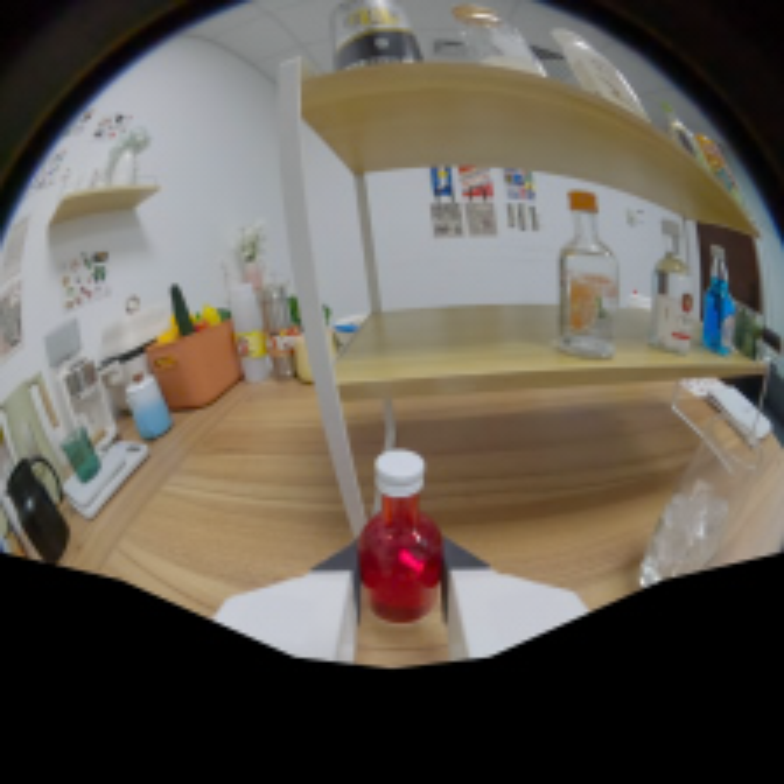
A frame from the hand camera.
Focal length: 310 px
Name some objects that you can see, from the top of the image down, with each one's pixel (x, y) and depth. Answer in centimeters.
1. flower vase: [250, 271]; 118.3 cm
2. clear glass bottle: [589, 274]; 12.6 cm
3. clear glass bottle: [274, 295]; 55.3 cm
4. wooden wall shelf: [477, 348]; 17.8 cm
5. brown storage basket: [194, 369]; 49.9 cm
6. blue white bottle: [148, 407]; 41.5 cm

